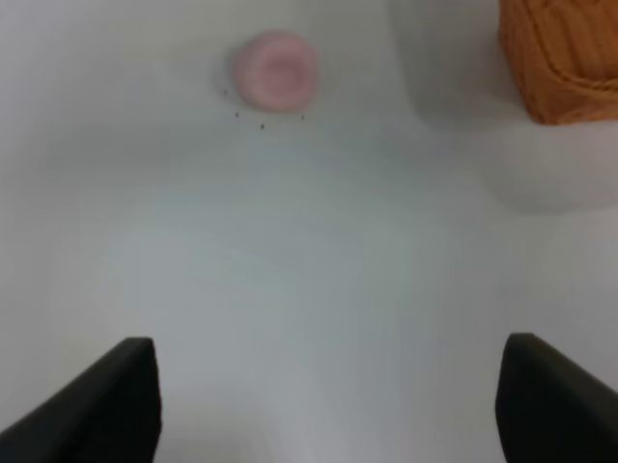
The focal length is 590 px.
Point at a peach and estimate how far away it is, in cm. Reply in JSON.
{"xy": [277, 70], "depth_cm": 47.0}
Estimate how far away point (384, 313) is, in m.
0.42
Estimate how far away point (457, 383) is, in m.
0.40
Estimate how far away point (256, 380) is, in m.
0.40
